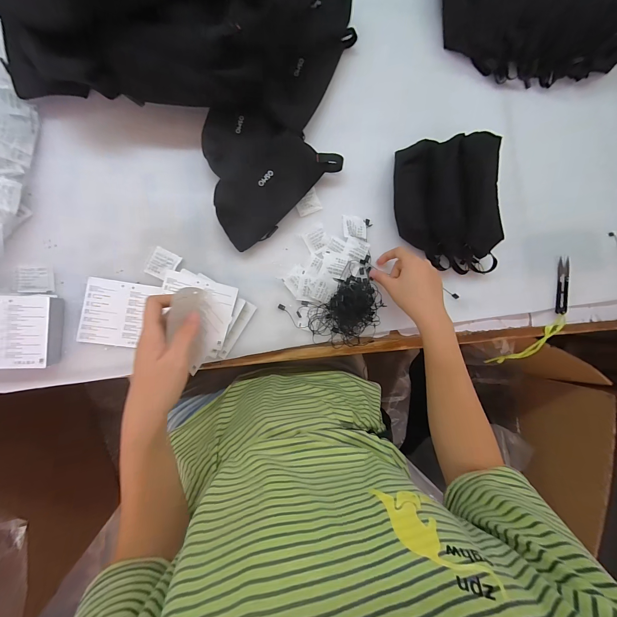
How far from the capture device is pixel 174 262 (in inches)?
16.01

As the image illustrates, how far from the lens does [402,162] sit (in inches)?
17.46

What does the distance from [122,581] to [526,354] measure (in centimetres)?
66.8

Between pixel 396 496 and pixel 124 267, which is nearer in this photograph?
pixel 396 496

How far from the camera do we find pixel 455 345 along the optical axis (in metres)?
0.373

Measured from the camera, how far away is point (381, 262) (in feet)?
1.489

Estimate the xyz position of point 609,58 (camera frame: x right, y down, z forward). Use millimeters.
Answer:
(535, -444, 496)

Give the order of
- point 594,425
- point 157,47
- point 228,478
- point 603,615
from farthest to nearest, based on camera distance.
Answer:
point 594,425 → point 157,47 → point 228,478 → point 603,615

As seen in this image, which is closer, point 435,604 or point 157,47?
point 435,604

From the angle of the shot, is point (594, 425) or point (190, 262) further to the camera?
point (594, 425)

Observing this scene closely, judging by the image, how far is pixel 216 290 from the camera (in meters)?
0.391

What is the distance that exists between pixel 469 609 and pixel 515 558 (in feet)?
0.221

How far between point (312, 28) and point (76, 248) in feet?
1.551

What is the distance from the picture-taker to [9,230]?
36.4 cm

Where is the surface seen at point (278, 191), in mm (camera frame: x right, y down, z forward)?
(-45, -174, 415)

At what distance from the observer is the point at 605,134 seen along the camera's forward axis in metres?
0.531

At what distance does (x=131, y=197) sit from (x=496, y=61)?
26.24 inches

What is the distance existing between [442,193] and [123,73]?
1.483 feet

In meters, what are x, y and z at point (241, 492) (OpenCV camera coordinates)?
(-0.064, 0.176, 0.267)

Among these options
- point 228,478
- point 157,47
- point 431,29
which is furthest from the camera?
point 431,29

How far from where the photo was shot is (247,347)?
0.418 m

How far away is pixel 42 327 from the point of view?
0.350m

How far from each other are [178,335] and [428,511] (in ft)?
0.911
